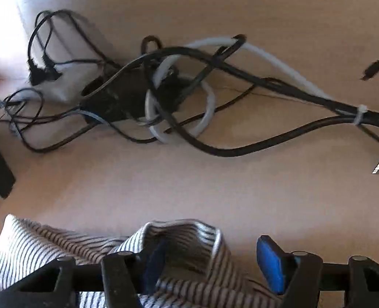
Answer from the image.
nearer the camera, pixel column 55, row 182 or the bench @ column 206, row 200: The bench @ column 206, row 200
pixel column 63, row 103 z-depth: 34 centimeters
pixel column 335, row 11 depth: 17 centimeters
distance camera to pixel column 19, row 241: 14 centimeters
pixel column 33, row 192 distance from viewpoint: 24 centimeters
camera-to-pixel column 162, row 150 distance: 24 centimeters
